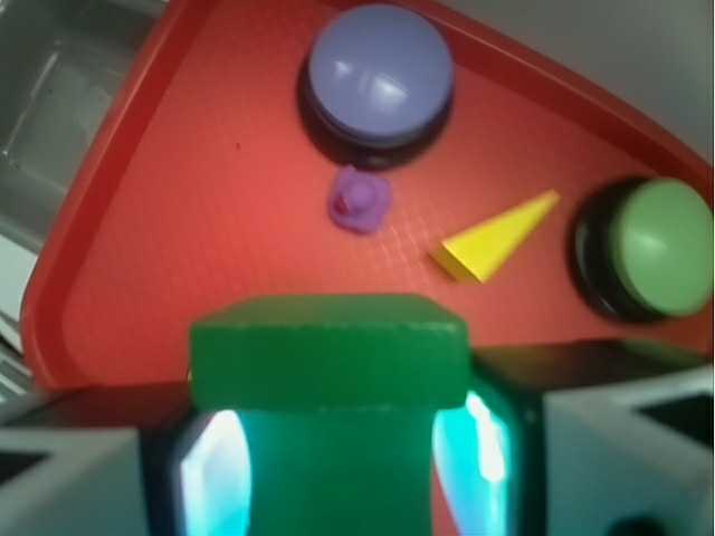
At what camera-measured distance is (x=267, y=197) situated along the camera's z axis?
0.678ft

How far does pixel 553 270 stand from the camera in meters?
0.203

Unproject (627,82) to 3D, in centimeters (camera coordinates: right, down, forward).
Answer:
(16.3, -10.9, 19.1)

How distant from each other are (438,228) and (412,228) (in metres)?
0.014

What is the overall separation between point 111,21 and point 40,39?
0.234ft

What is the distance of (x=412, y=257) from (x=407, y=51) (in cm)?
10.3

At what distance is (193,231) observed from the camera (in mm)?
208

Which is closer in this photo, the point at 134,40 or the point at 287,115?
the point at 287,115

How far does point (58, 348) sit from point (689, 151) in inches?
15.54

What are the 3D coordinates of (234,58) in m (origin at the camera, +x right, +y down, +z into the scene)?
(-0.061, -0.125, 0.208)

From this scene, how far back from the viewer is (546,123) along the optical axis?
0.674ft

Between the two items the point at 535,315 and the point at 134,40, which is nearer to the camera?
the point at 535,315

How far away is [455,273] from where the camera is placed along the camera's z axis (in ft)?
0.633

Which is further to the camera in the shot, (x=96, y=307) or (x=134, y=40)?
(x=134, y=40)

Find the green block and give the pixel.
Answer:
[329, 355]

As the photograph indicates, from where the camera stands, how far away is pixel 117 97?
0.195 m

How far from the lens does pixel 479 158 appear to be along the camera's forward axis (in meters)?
0.205

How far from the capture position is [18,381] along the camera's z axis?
0.206 metres
